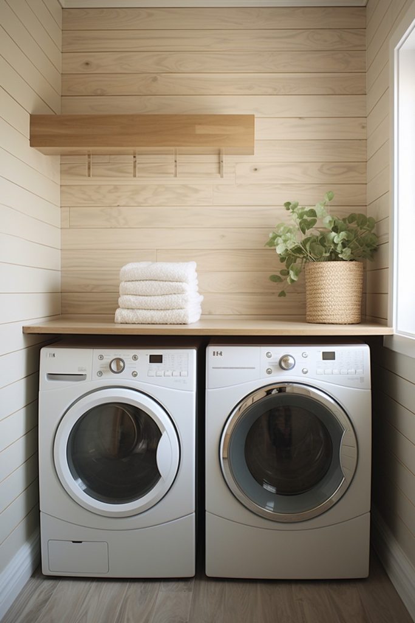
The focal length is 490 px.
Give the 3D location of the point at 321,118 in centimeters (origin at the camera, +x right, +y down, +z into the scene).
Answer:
(53, -89, 227)

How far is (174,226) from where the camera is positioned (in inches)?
90.4

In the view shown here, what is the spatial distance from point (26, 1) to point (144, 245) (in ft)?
3.43

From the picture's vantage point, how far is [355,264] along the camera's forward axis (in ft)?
6.47

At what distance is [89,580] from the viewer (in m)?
1.84

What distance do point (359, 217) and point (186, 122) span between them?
0.81 metres

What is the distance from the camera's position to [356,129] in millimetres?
2262

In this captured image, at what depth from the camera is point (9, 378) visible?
1.73 meters

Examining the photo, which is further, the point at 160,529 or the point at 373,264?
the point at 373,264

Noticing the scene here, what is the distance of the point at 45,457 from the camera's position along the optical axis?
1.82 metres

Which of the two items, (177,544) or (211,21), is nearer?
(177,544)

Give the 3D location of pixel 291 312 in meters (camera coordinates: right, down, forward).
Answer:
(0.39, 0.00, 2.30)

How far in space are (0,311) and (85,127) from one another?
85 centimetres

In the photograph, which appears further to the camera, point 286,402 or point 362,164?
point 362,164

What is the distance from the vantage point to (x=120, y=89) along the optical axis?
2.29 m

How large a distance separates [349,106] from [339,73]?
0.16 m

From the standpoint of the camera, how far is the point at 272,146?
89.7 inches

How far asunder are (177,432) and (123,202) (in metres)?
1.11

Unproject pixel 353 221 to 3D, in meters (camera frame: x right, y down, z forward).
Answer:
(0.61, -0.37, 2.05)

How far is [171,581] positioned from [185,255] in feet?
4.41

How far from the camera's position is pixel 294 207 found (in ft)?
6.63
